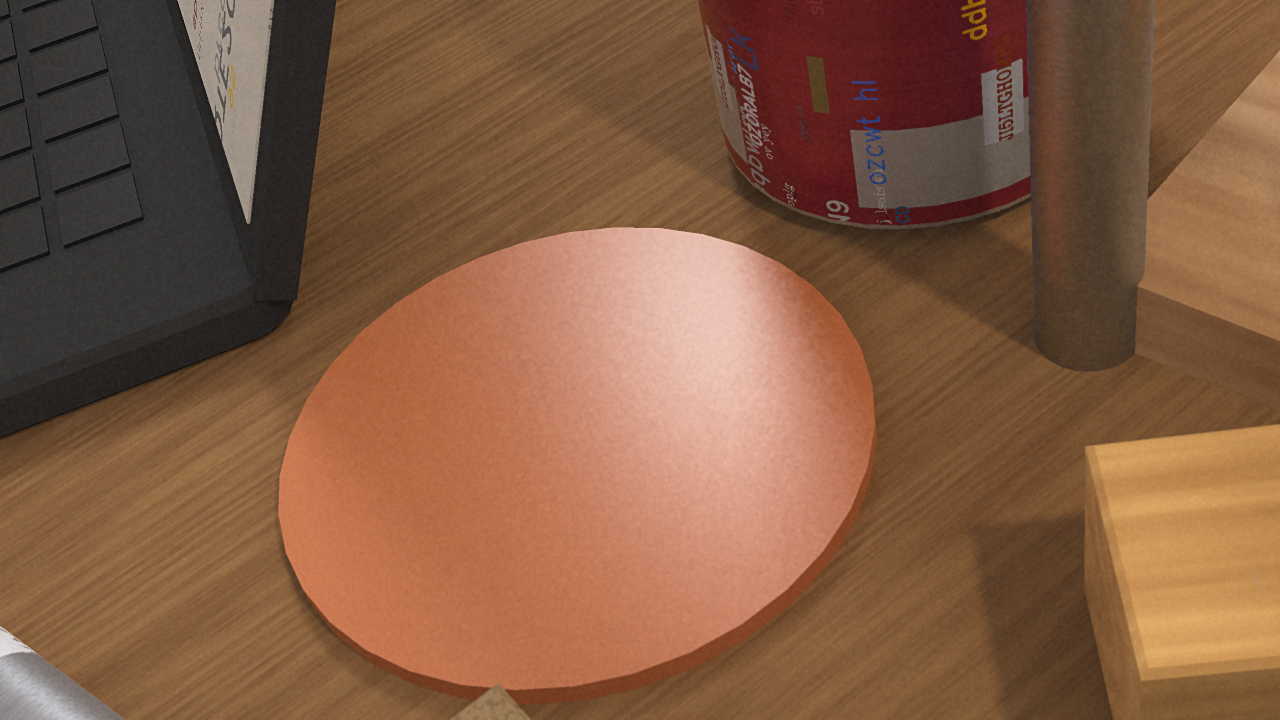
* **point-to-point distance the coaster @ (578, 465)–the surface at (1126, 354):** 91 mm
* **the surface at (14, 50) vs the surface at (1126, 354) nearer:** the surface at (1126, 354)
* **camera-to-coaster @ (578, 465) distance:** 277 mm
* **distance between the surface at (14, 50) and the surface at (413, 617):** 195 mm
